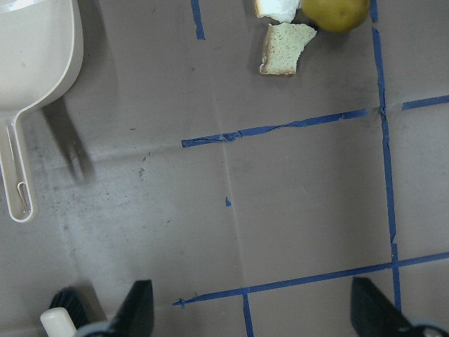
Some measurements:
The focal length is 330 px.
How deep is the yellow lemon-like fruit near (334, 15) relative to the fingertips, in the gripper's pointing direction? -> About 26.3 centimeters, forward only.
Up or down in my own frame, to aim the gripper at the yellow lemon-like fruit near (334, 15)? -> Move the gripper up.
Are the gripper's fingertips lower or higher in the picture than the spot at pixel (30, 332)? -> In the picture, the gripper's fingertips appear higher than the spot at pixel (30, 332).
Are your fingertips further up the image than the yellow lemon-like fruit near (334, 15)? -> No.
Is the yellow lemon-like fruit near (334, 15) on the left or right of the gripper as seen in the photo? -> Pretty sure it's right.
